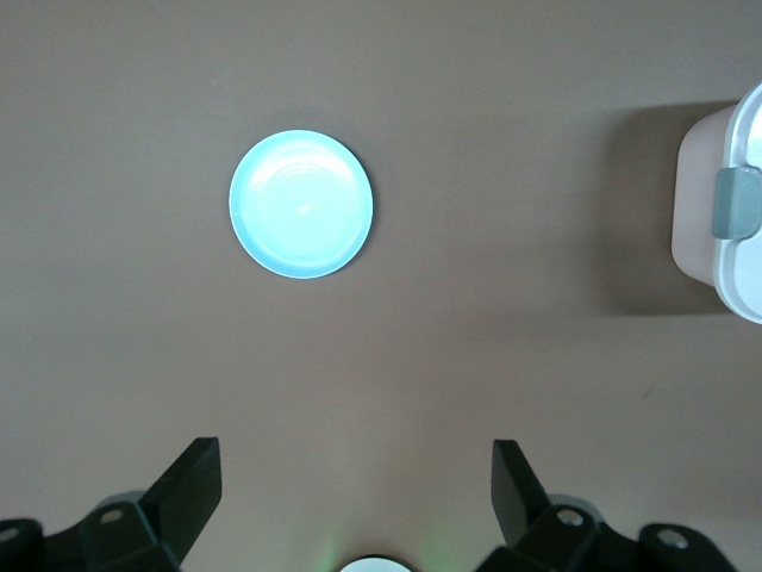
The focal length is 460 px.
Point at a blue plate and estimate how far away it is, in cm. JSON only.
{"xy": [300, 190], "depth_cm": 59.5}
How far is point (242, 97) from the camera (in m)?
0.58
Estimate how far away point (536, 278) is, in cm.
59.9
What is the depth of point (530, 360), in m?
0.62
